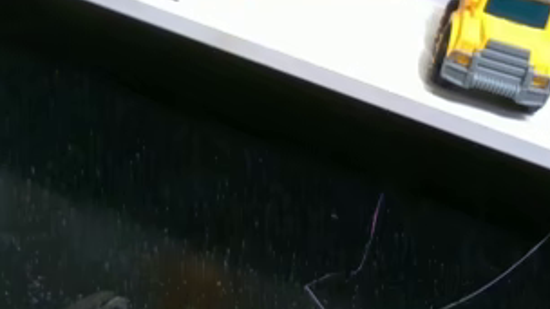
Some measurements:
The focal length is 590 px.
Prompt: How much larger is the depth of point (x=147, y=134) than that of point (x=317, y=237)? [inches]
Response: Roughly 2.3 inches.

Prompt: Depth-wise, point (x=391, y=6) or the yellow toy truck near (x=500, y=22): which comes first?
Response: The yellow toy truck near (x=500, y=22).

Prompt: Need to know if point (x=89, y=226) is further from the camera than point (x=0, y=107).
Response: Nope.

